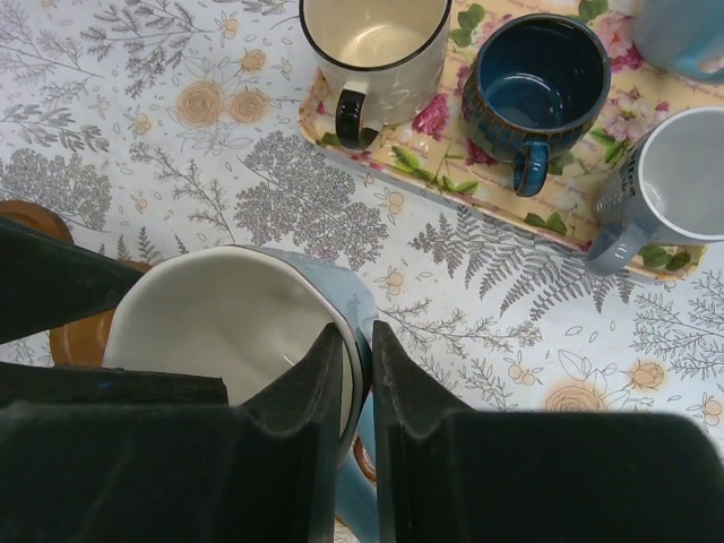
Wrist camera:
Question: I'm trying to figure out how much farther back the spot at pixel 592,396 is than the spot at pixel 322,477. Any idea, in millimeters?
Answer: 222 millimeters

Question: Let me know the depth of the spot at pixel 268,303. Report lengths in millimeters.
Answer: 169 millimeters

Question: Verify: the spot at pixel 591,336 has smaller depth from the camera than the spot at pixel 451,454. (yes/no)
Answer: no

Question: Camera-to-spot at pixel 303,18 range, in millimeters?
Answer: 257 millimeters

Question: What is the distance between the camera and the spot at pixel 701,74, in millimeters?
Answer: 281 millimeters

